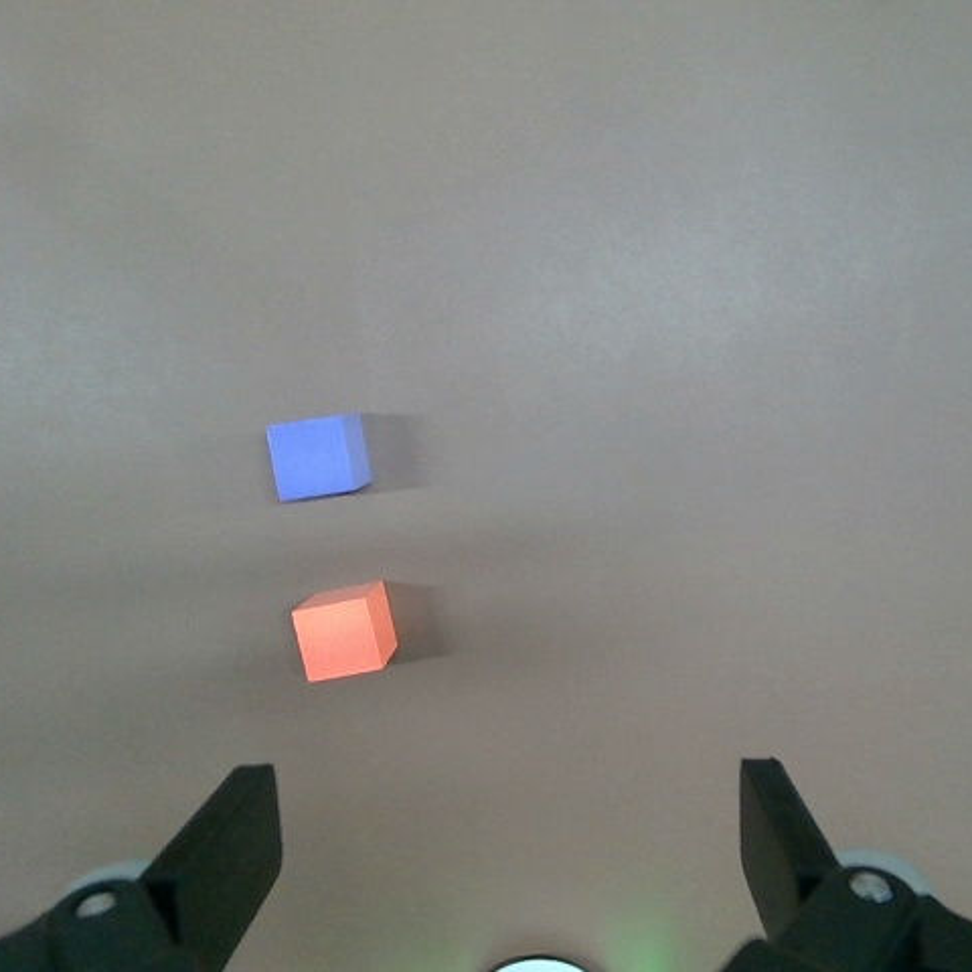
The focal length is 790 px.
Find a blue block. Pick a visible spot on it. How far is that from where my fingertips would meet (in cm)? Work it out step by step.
Where the fingertips would meet: at (510, 774), depth ≈ 16.4 cm
Blue block: at (316, 454), depth ≈ 60.6 cm
Forward = object depth − fingertip depth = 60.6 − 16.4 = 44.2 cm
Right of the fingertips ≈ -17.9 cm
Down from the fingertips ≈ -8.7 cm
Straight-line distance = √(forward² + right² + down²) = √(44.2² + (-17.9)² + (-8.7)²) = 48.5 cm
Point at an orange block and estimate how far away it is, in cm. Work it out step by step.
Location: (343, 626)
Edges: (299, 641), (390, 622)
Size in the image = √((390 − 299)² + (641 − 622)²) = 93 px
True size ≈ 7.3 cm
Distance = focal length × true size / size in the image = 790 × 7.3 / 93 = 62.0 cm
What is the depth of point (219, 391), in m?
0.67
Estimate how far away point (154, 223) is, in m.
0.65
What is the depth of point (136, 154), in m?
0.64
